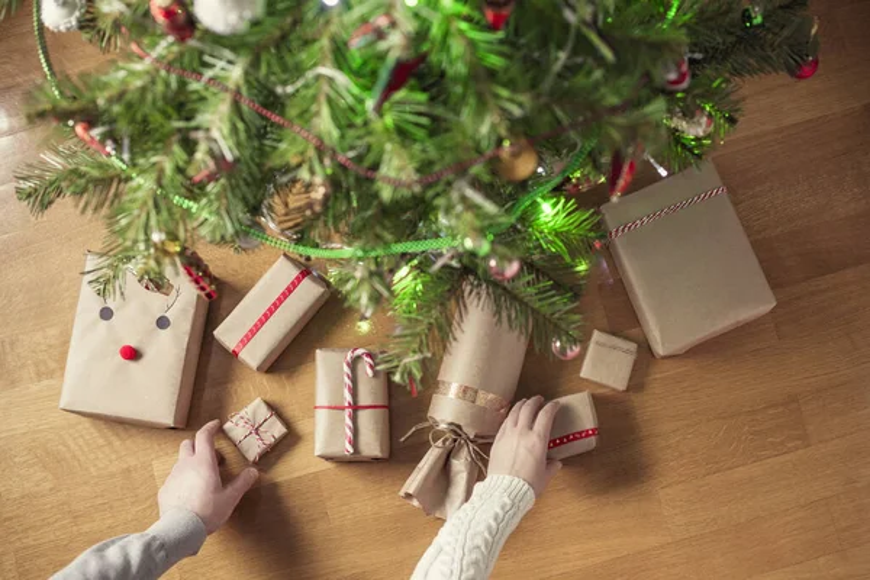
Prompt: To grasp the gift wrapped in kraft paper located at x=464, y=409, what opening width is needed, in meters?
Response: 0.10 m

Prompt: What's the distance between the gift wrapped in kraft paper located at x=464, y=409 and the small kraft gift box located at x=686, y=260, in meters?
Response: 0.37 m

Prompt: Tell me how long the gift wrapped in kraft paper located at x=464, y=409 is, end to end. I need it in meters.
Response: 0.30 m

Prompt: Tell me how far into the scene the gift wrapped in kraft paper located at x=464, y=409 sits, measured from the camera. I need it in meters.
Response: 1.56 m

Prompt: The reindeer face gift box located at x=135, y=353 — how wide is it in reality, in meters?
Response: 0.18 m

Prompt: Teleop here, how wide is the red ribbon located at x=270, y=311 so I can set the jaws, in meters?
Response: 0.01 m

